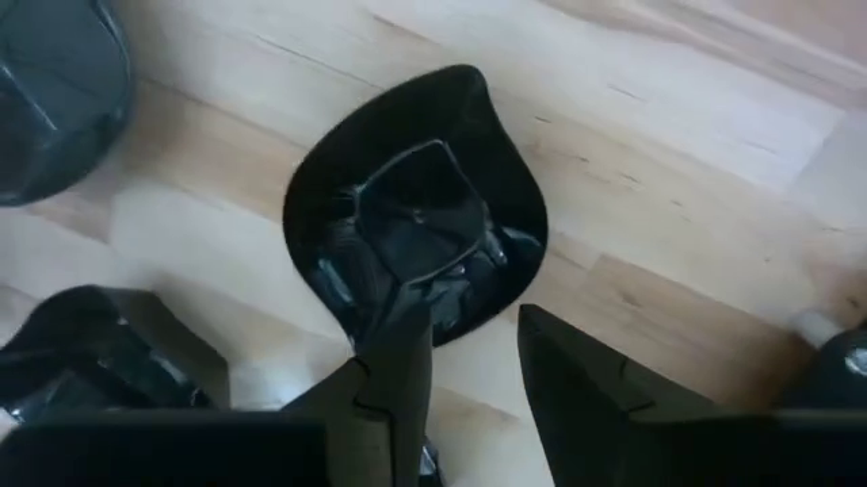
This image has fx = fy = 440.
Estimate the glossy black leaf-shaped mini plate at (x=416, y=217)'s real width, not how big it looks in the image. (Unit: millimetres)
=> About 89 mm across.
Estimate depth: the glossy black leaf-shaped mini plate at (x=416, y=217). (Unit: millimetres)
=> It's about 151 mm away.
